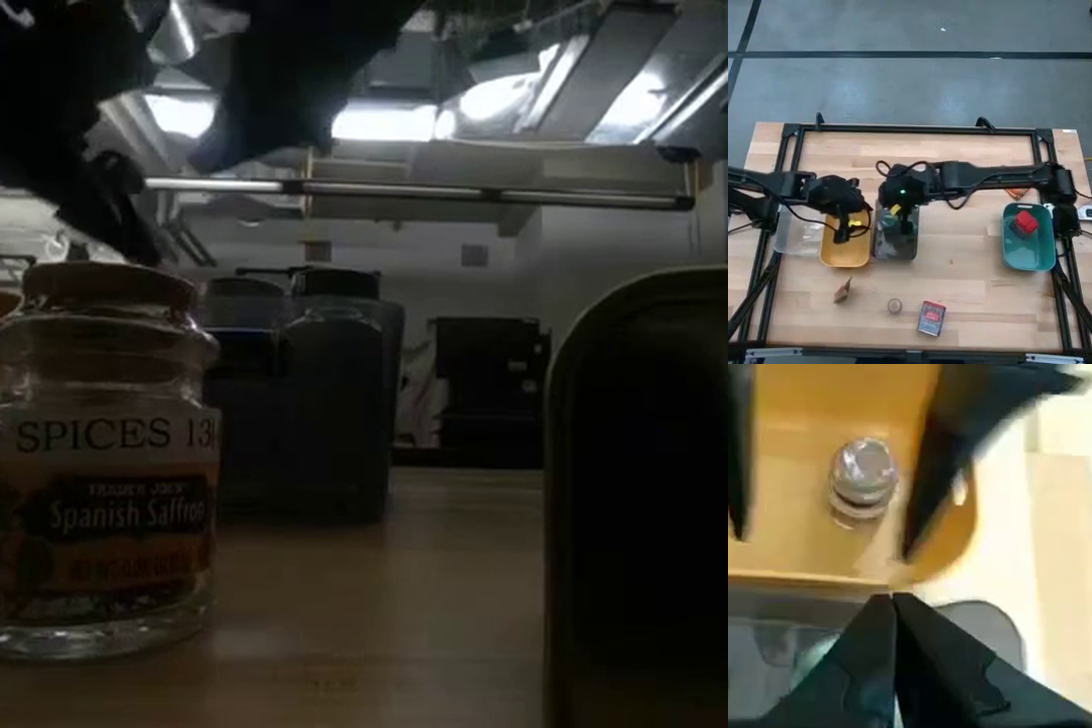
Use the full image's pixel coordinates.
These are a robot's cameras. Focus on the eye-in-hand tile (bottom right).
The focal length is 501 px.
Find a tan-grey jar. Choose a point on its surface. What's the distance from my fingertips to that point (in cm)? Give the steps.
Where the fingertips would meet: at (888, 622), depth ≈ 10.9 cm
Tan-grey jar: at (863, 478), depth ≈ 28.1 cm
Ahead = object depth - fingertip depth = 28.1 - 10.9 = 17.2 cm
Right of the fingertips ≈ 0.2 cm
Down from the fingertips ≈ -5.2 cm
Distance = √(ahead² + right² + down²) = √(17.2² + 0.2² + (-5.2)²) = 18.0 cm
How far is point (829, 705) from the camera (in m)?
0.061
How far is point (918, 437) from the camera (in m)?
0.347
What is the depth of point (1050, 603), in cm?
33.0
